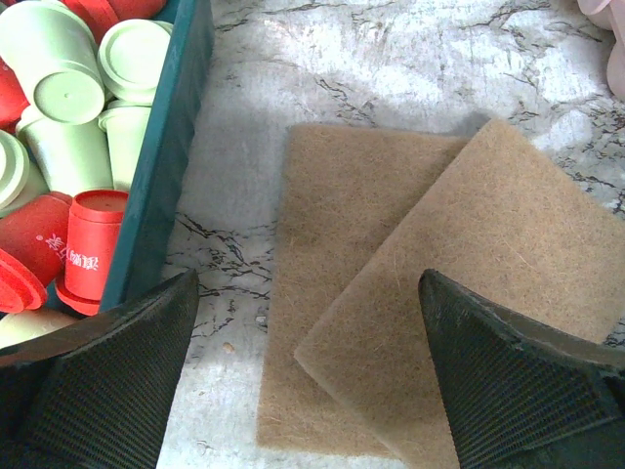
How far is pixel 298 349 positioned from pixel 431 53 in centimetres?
17.6

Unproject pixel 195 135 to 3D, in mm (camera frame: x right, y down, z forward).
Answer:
(-61, -52, 196)

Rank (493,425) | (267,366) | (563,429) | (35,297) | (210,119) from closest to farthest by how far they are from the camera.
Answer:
(563,429), (493,425), (35,297), (267,366), (210,119)

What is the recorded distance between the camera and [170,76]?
135 mm

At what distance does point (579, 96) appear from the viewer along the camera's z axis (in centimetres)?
20.9

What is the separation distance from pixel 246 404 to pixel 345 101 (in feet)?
0.515

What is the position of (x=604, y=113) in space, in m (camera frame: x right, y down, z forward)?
(0.158, -0.067, 0.207)

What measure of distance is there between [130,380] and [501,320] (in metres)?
0.093

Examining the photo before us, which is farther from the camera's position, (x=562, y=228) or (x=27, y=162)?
(x=562, y=228)

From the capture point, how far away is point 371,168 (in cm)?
18.4

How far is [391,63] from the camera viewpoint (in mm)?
210

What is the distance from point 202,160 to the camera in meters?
0.193

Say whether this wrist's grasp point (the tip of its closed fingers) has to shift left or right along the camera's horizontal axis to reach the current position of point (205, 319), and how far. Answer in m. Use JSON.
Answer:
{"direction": "left", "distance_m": 0.044}

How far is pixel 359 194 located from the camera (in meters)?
0.181

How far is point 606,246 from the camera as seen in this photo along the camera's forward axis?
175 millimetres

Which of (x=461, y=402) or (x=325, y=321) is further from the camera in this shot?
(x=325, y=321)

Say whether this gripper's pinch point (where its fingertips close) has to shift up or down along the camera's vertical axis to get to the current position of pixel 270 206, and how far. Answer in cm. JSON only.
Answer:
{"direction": "up", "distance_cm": 3.3}

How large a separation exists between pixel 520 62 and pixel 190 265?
20.9 centimetres

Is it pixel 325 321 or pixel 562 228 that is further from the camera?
pixel 562 228

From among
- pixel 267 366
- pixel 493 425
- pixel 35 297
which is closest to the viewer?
pixel 493 425

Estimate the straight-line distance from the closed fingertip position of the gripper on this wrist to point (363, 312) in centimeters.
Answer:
2.8

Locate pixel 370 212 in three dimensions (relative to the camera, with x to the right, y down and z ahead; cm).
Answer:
(2.6, -1.1, 17.9)

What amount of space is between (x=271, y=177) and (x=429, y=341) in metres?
0.107

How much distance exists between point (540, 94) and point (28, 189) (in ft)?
0.816

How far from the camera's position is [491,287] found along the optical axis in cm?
16.2

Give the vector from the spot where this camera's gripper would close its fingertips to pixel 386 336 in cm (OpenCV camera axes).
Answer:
(3.4, 2.1, 0.1)

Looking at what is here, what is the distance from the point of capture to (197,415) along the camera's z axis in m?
0.165
